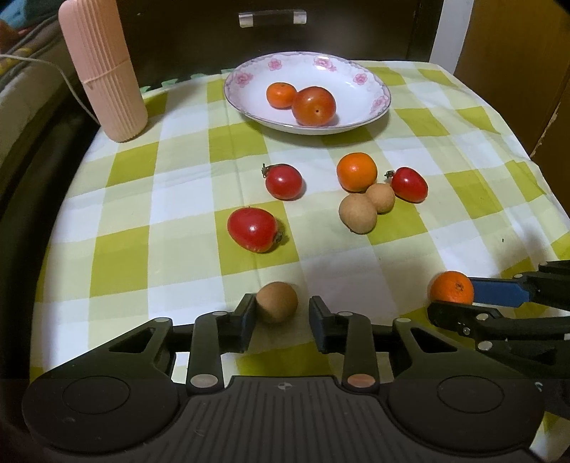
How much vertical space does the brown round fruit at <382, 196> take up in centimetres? 2.1 centimetres
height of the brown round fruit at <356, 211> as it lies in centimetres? 2.2 centimetres
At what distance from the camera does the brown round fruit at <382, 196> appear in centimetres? 19.5 centimetres
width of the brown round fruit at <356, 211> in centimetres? 3.1 centimetres
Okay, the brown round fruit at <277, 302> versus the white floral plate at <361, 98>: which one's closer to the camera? The brown round fruit
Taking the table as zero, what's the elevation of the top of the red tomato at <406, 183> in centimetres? 2.4 centimetres
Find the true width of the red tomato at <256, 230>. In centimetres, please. 3.5 centimetres
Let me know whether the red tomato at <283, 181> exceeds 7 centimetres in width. No
